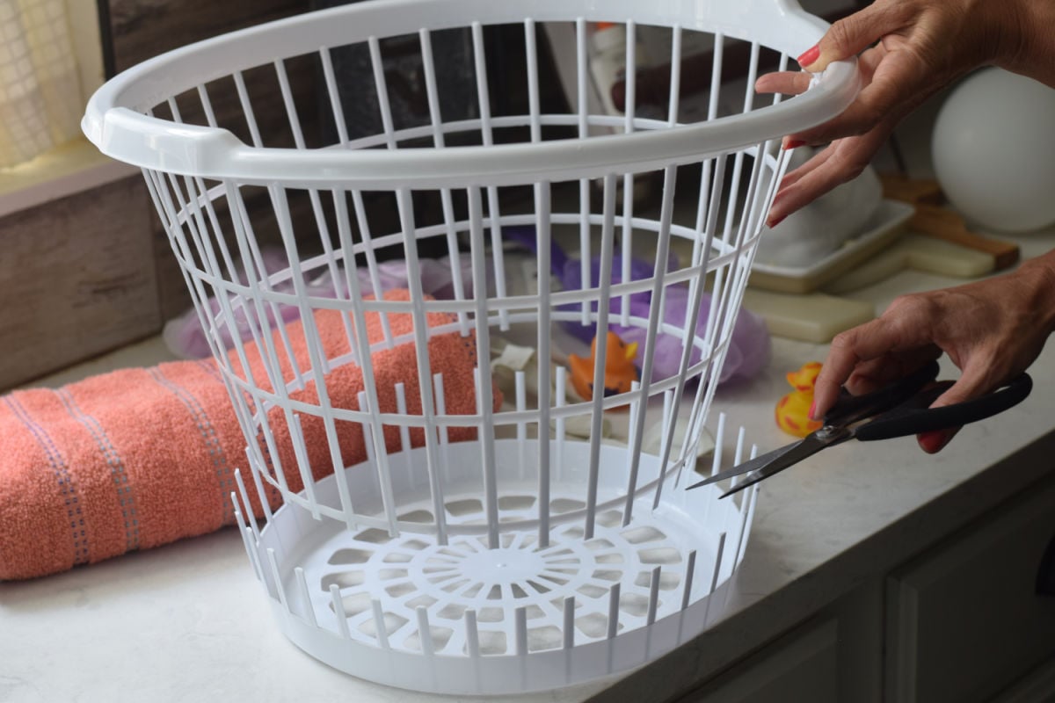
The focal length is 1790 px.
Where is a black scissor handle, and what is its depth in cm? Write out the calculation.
Location: (945, 416)
Edge pixels: (856, 432), (1032, 387)
Span in the image = sqrt((1032 - 856)^2 + (432 - 387)^2) = 182 px
True span ≈ 9.6 cm
Depth = focal length * true span / span in the image = 1790 * 9.6 / 182 = 94.4 cm
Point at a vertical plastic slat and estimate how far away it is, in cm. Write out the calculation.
Location: (600, 366)
Edge pixels: (590, 538), (612, 174)
Span in the image = sqrt((612 - 590)^2 + (538 - 174)^2) = 365 px
True span ≈ 16.6 cm
Depth = focal length * true span / span in the image = 1790 * 16.6 / 365 = 81.4 cm
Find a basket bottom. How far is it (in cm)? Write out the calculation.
Location: (505, 583)
Edge pixels: (272, 600), (737, 558)
Span in the image = sqrt((737 - 272)^2 + (600 - 558)^2) = 467 px
True span ≈ 25.9 cm
Depth = focal length * true span / span in the image = 1790 * 25.9 / 467 = 99.3 cm
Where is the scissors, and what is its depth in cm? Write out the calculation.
Location: (879, 422)
Edge pixels: (689, 488), (1028, 374)
Span in the image = sqrt((1028 - 689)^2 + (488 - 374)^2) = 358 px
True span ≈ 19.4 cm
Depth = focal length * true span / span in the image = 1790 * 19.4 / 358 = 97.0 cm
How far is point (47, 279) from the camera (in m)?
1.287
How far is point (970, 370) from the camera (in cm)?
99.2
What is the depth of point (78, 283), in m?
1.311
